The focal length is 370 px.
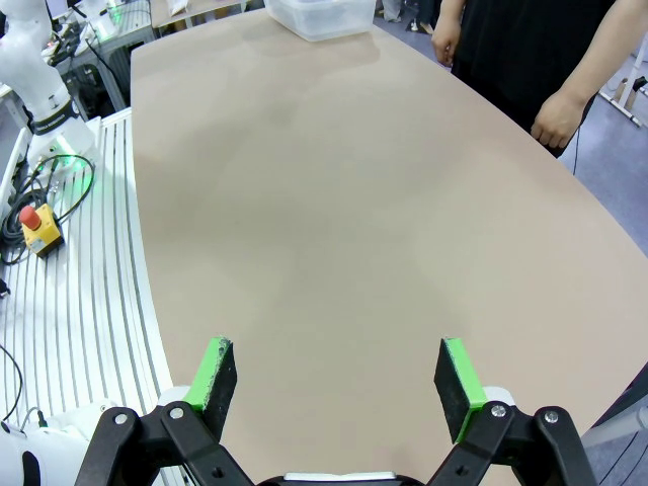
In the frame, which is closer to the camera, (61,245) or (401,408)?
(401,408)

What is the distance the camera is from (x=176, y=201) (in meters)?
0.458

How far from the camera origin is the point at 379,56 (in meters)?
0.671

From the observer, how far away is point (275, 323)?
355mm

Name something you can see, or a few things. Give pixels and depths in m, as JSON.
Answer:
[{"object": "bin", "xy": [319, 15], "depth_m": 0.661}]

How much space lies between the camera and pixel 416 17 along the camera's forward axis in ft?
9.278

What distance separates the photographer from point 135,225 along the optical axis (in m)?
0.630

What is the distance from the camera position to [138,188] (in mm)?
480

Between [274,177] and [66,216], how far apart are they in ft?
1.785

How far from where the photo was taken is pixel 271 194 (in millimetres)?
454

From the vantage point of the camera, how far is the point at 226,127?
549 millimetres

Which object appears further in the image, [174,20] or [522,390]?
[174,20]

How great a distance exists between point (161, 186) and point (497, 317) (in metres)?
0.460

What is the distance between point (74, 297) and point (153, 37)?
158.3cm

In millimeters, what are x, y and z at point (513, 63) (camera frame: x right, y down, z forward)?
(419, -420, 665)

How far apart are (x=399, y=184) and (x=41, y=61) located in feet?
2.733

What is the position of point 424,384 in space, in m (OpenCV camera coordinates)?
(0.090, 0.121, 0.312)

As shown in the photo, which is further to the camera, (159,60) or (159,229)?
(159,60)
